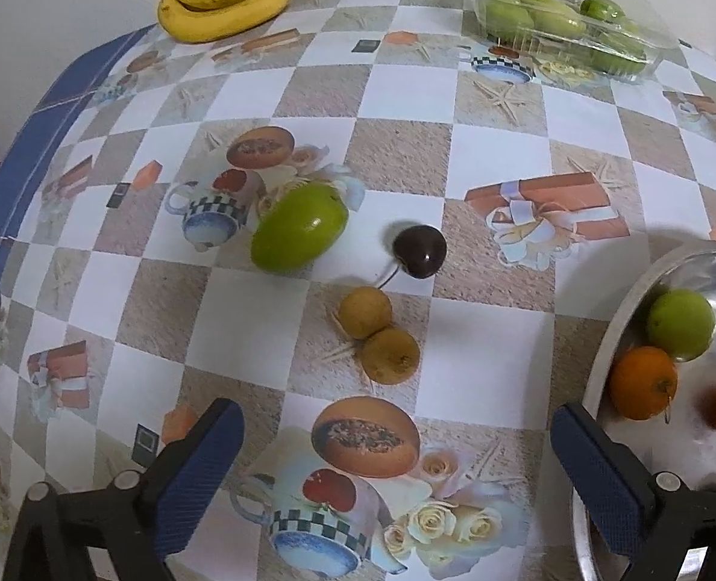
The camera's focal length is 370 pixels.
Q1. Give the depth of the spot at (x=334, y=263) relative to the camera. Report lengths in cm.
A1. 20.4 centimetres

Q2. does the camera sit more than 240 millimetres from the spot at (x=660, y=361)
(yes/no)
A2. No

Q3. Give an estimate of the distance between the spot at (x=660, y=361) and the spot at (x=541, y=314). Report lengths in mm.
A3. 69 millimetres

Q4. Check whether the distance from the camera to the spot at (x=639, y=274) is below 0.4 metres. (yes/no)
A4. Yes

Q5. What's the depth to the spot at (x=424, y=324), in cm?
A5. 18.5 centimetres

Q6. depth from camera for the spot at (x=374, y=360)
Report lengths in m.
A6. 0.163 metres

